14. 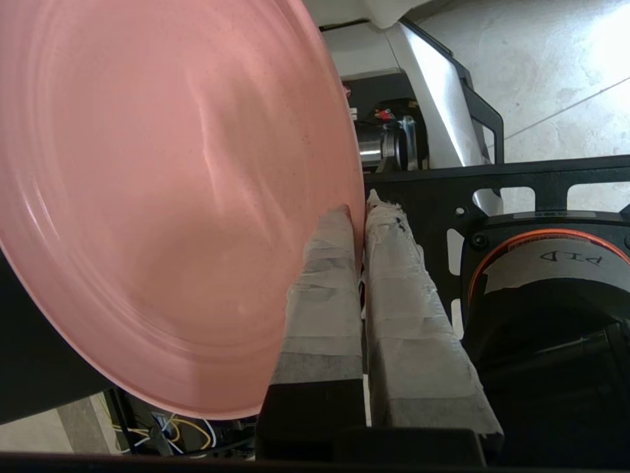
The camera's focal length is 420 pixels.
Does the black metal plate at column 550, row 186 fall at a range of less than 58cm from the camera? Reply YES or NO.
YES

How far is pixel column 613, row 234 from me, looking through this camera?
Approx. 25.4cm

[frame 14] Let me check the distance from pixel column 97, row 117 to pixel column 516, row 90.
Approx. 91.5cm

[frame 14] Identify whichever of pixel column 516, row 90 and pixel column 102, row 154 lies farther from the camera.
Pixel column 516, row 90

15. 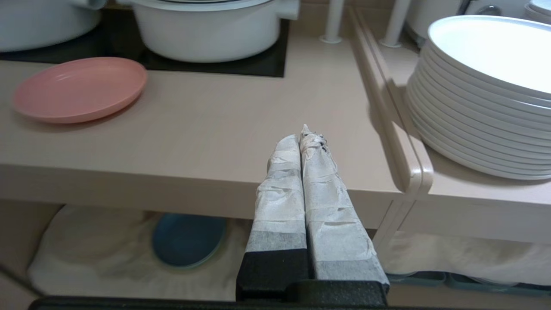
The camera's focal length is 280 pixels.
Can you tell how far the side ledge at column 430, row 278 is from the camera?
Approx. 67.8cm

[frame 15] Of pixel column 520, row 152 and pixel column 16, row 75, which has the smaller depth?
Pixel column 520, row 152

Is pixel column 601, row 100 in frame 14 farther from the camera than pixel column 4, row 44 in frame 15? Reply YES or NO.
YES

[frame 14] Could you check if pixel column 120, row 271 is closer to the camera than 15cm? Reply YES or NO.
NO

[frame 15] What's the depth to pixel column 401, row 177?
Approx. 33.8cm

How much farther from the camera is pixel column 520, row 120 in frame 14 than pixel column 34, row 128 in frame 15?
52.5cm

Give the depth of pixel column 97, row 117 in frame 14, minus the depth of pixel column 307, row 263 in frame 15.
11.8cm

